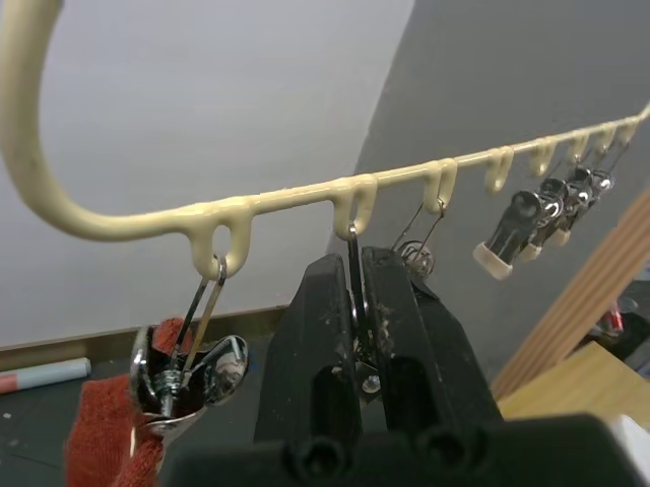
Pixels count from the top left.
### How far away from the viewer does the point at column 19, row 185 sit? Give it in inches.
2.9 in.

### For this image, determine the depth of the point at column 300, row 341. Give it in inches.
2.8 in.

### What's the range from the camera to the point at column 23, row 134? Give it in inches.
2.8 in.

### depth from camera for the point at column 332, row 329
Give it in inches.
2.9 in.

